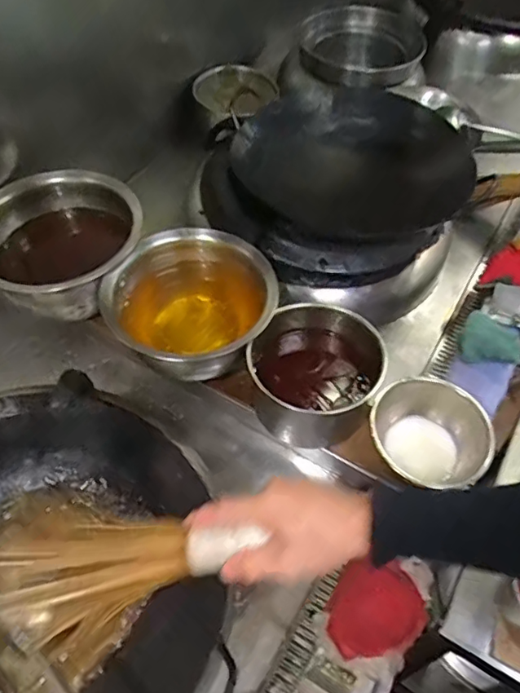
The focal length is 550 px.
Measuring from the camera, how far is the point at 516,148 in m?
1.213

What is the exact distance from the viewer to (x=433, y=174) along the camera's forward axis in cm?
100.2

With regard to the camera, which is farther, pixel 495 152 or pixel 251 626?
pixel 495 152

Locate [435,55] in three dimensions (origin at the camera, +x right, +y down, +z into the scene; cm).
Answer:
(55.7, -92.1, 175.1)

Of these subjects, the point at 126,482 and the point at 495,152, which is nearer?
the point at 126,482

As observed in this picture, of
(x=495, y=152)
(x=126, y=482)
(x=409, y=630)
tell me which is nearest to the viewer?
(x=409, y=630)

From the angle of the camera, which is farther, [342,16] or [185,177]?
[342,16]

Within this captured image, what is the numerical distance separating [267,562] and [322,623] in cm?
27.3

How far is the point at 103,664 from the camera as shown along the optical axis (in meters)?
0.659

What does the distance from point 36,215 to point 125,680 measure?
0.731 m

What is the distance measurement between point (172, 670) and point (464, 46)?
1658 mm

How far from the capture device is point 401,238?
1016 mm

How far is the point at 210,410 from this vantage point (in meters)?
0.954

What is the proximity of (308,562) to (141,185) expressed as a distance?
96.2cm

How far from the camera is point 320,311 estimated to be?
85.9cm

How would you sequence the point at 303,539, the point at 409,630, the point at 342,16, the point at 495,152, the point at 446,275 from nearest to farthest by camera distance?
the point at 303,539 → the point at 409,630 → the point at 446,275 → the point at 495,152 → the point at 342,16

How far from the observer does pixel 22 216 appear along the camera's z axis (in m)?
0.953

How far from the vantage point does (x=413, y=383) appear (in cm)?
81.6

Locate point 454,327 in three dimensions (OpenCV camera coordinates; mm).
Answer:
(375, -37, 1065)

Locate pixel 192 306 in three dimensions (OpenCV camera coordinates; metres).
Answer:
(-0.114, -0.067, 0.936)

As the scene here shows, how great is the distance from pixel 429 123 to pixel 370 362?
50.5cm

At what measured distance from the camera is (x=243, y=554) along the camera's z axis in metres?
0.501

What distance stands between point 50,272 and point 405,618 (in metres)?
0.812
